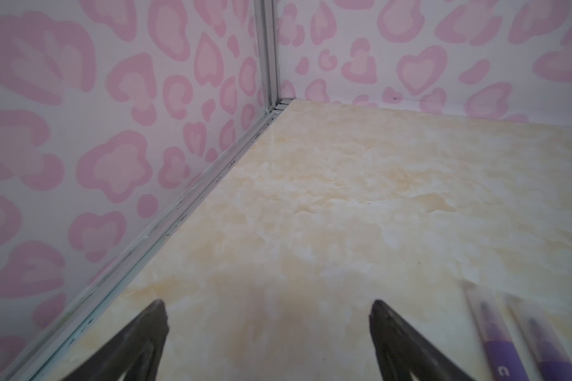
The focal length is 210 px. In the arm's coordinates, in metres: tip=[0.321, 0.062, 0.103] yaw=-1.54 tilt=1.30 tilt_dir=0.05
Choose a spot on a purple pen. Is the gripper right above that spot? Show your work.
Purple pen: pixel (506, 367)
Where the gripper would land: (277, 366)
Error right in the picture ≈ 0.146 m
Error up in the picture ≈ -0.007 m
Picture right, in the arm's axes = (cos(yaw), sin(yaw)) = (cos(-1.54), sin(-1.54)) = (0.031, -1.000)
Picture up, in the arm's axes = (-sin(yaw), cos(yaw)) = (1.000, 0.031)
Move = error right × picture right + error up × picture up = 0.146 × (0.031, -1.000) + (-0.007) × (1.000, 0.031) = (-0.002, -0.146) m
New position = tip + move = (0.321, 0.062) + (-0.002, -0.146) = (0.319, -0.084) m
Length of the move = √((-0.002)² + (-0.146)²) = 0.146 m
Lined up (within 0.02 m)? 0.146 ≥ 0.02, so no
